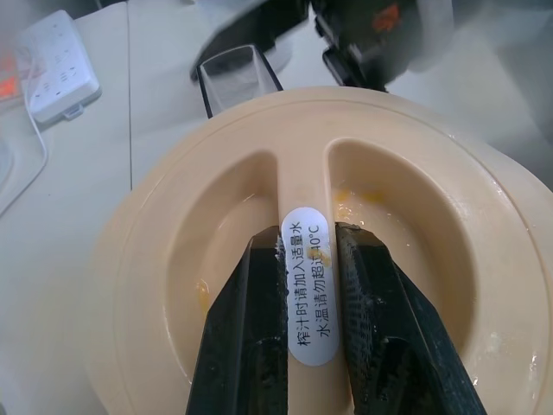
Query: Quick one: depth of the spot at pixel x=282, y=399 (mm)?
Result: 62 mm
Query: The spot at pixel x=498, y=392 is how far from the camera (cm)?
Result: 7.5 cm
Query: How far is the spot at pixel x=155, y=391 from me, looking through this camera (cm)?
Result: 8.9 cm
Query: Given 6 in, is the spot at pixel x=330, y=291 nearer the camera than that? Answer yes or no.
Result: yes
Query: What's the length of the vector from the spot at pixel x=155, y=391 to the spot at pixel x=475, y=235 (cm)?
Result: 9.7 cm
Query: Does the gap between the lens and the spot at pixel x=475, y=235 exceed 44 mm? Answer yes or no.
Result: yes
